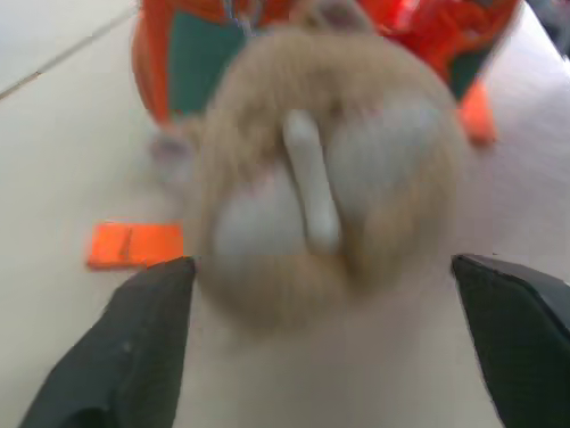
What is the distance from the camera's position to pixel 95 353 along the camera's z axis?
6.1 cm

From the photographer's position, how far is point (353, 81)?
106mm

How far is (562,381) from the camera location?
0.213 feet

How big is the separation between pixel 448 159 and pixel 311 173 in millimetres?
33

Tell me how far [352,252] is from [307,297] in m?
0.01

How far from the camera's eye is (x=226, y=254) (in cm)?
9.7

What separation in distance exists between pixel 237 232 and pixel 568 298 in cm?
6.1

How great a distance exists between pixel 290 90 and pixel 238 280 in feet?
0.15

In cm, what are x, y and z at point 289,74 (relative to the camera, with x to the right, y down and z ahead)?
(0.1, -3.2, 10.6)

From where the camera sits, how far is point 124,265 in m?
0.20

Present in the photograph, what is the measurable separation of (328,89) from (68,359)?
0.08 meters

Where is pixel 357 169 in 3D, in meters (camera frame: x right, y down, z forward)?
(0.016, -0.010, 0.101)

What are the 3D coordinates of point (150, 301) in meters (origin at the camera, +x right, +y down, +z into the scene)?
(-0.022, 0.014, 0.073)

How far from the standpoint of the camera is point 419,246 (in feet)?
0.34

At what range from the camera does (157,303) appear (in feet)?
0.24

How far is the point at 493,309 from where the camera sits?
86mm

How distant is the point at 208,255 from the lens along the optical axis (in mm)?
98
